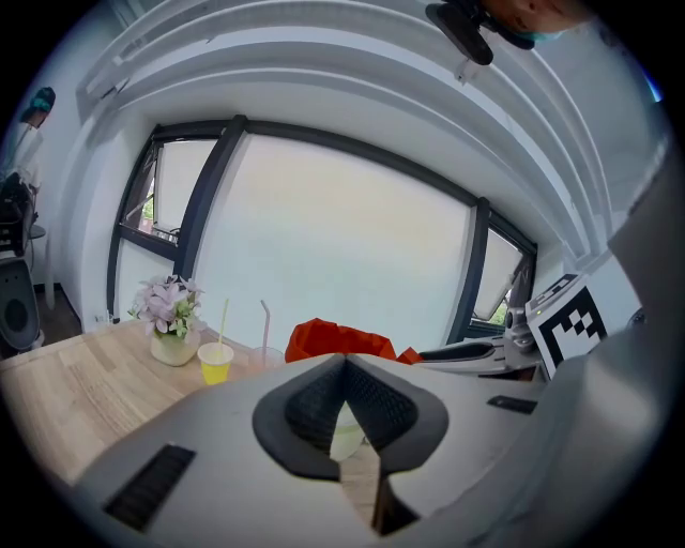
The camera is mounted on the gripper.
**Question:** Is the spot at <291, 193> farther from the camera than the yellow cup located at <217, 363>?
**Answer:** yes

